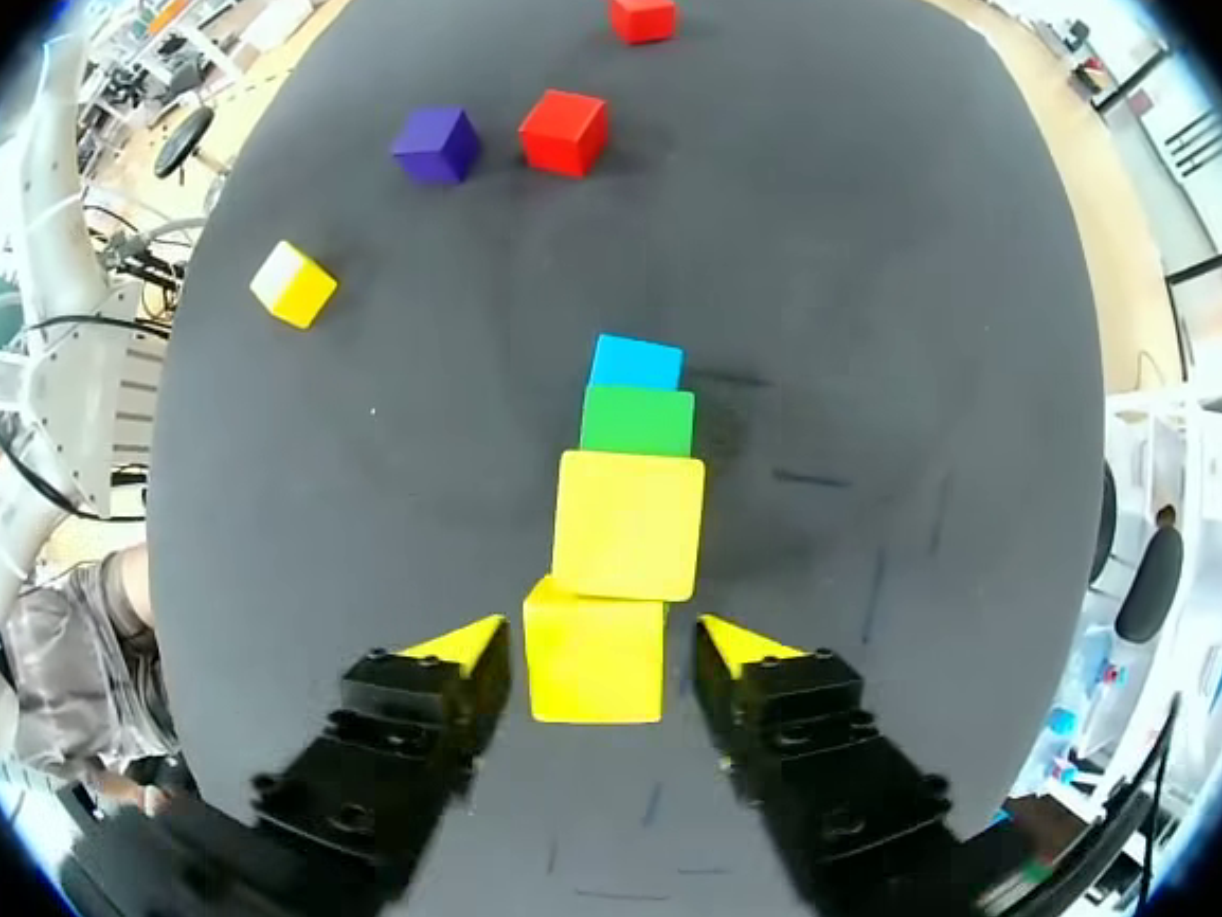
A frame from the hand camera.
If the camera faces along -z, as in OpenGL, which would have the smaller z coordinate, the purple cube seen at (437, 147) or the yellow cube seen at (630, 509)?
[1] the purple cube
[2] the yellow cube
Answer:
1
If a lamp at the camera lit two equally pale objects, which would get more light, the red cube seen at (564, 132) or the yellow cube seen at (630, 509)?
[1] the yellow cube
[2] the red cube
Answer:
1
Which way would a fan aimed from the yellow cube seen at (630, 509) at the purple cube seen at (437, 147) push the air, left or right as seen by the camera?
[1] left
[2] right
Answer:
1
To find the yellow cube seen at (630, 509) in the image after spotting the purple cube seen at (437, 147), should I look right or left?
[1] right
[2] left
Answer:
1
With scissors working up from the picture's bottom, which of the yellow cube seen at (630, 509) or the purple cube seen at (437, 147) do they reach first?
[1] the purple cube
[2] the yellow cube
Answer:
2
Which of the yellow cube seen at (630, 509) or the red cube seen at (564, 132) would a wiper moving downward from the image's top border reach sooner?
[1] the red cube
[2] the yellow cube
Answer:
1
